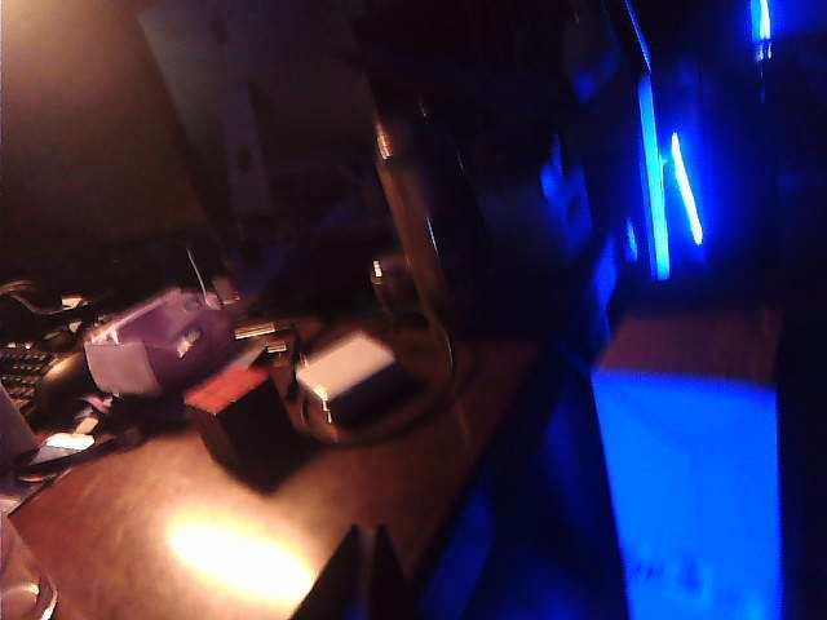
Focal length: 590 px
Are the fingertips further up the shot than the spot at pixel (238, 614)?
yes
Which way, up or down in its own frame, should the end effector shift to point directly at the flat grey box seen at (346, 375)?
down
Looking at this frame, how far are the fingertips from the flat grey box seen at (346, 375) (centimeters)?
44.6 cm
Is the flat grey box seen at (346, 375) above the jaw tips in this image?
yes
